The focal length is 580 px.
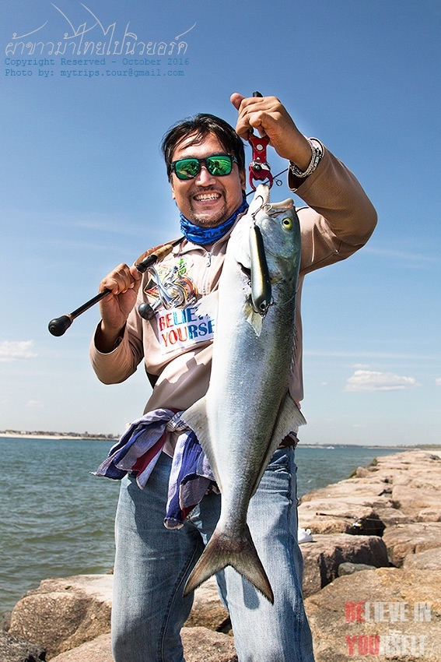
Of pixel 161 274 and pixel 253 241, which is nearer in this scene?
pixel 253 241

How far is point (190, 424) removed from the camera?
7.45ft

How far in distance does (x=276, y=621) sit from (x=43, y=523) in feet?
48.1

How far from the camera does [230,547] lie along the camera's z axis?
7.18 ft

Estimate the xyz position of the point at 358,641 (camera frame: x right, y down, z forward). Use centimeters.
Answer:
(102, 231, 430)

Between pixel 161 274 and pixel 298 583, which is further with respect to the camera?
pixel 161 274

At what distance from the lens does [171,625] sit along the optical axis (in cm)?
285

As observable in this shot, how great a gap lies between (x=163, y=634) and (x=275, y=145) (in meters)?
2.34

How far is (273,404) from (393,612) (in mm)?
3361

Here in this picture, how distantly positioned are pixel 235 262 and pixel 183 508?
1.17 meters

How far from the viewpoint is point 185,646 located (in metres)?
4.16

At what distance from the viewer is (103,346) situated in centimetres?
311

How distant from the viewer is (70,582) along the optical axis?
6.07 metres

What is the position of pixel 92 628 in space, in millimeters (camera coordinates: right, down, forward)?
(-1176, 2718, 5289)

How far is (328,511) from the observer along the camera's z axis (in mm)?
9078

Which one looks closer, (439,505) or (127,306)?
(127,306)

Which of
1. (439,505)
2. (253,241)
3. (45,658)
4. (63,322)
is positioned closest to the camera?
(253,241)

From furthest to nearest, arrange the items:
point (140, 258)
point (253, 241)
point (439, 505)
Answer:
1. point (439, 505)
2. point (140, 258)
3. point (253, 241)

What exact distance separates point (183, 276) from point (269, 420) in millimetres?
1126

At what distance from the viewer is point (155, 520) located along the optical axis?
2.83m

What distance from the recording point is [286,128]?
233 centimetres

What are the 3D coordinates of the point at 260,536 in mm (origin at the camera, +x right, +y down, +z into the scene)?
(170, 863, 2422)

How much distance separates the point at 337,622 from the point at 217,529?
120 inches
